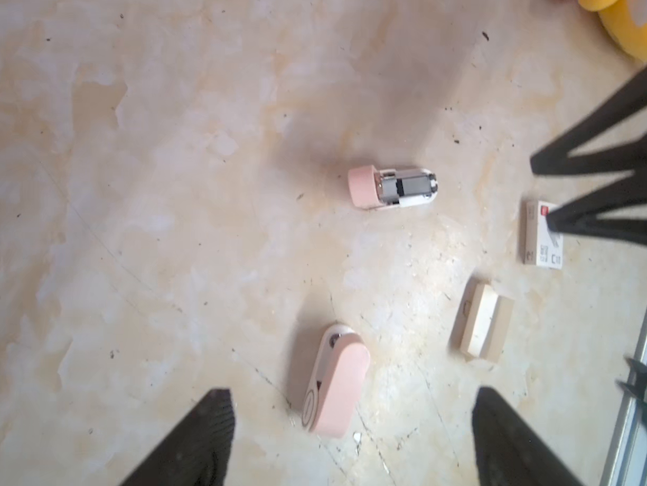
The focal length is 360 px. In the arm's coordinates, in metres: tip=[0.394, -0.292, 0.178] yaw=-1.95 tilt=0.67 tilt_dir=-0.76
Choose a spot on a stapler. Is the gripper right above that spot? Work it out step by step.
Stapler: at (390, 188)
Spot straight below the gripper: (280, 321)
Offset right in the image ≈ 0.076 m
Offset up in the image ≈ 0.090 m
Image right, in the arm's axes = (cos(yaw), sin(yaw)) = (cos(-1.95), sin(-1.95)) = (-0.370, -0.929)
Image up, in the arm's axes = (-sin(yaw), cos(yaw)) = (0.929, -0.370)
Move = offset right × image right + offset up × image up = 0.076 × (-0.370, -0.929) + 0.090 × (0.929, -0.370) = (0.055, -0.104) m
Goal = tip + move = (0.394, -0.292) + (0.055, -0.104) = (0.449, -0.396) m
Length of the move = √(0.055² + (-0.104)²) = 0.118 m
Lined up (within 0.02 m)? 0.118 ≥ 0.02, so no
